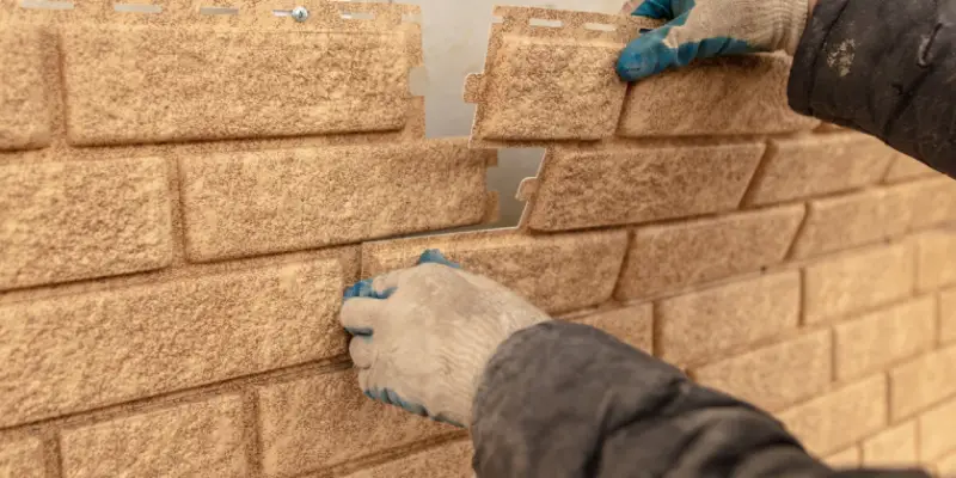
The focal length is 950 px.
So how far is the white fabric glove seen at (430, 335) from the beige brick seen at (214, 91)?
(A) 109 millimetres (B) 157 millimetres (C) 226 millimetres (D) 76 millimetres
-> (C) 226 millimetres
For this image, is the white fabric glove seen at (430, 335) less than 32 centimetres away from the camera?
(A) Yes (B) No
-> (B) No
